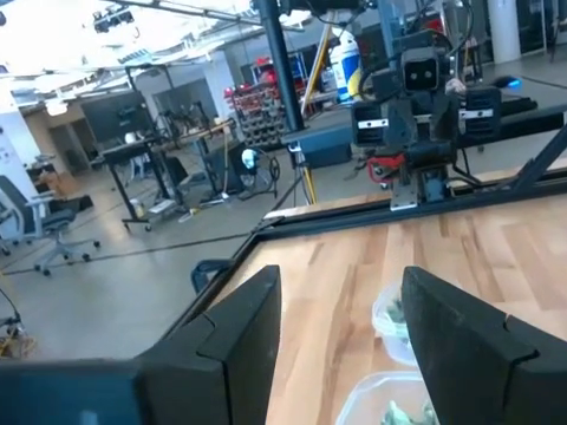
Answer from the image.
gripper tip distance to the small bin seen at <392, 331> (cm) = 26.6
